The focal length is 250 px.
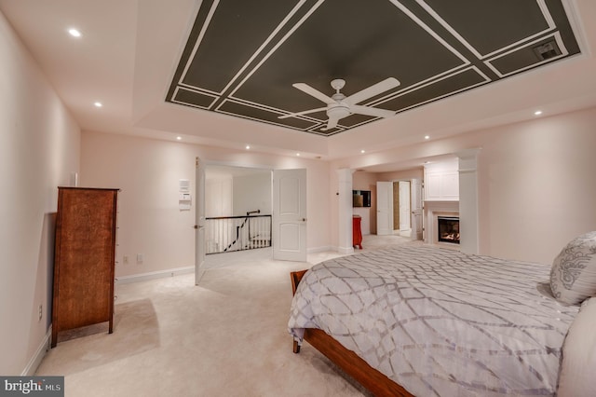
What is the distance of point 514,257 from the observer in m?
3.71

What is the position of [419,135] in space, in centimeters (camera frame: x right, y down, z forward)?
(212, -109, 438)

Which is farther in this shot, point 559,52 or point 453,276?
point 559,52

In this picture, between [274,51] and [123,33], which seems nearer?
[123,33]

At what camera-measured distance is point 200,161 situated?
4234 mm

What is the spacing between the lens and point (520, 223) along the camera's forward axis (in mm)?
3674

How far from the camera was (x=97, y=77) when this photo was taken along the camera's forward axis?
2377 millimetres

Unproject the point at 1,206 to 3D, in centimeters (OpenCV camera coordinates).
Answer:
(-177, 5, 151)

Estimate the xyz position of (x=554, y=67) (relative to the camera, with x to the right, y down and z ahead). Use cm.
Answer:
(280, -143, 275)

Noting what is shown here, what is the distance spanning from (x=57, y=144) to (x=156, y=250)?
7.36 ft

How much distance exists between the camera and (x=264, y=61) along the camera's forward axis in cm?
259

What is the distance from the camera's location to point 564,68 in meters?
2.72

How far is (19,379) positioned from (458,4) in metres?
3.98

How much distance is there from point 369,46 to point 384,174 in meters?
7.50

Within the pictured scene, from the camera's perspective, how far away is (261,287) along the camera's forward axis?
3861 mm

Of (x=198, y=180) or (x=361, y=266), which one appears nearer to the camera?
(x=361, y=266)

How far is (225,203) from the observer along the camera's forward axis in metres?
9.35

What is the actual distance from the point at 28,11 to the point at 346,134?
466 centimetres

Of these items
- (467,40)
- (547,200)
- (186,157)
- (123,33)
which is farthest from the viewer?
(186,157)

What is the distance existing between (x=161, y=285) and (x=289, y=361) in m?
2.83

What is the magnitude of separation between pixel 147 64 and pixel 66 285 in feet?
7.30

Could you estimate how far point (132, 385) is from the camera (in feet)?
5.90

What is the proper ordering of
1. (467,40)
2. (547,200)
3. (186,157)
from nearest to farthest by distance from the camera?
1. (467,40)
2. (547,200)
3. (186,157)
